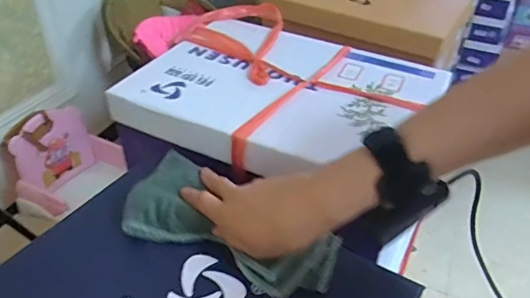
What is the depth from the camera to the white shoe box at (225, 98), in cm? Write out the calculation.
Edges: (106, 95), (451, 74)
True size across the view ~ 40.0 cm
Apparent size = sqrt((451 - 106)**2 + (95 - 74)**2) = 346 px
Focal length ~ 480 px
Distance from the camera = focal length * true size / apparent size = 480 * 40.0 / 346 = 55.5 cm
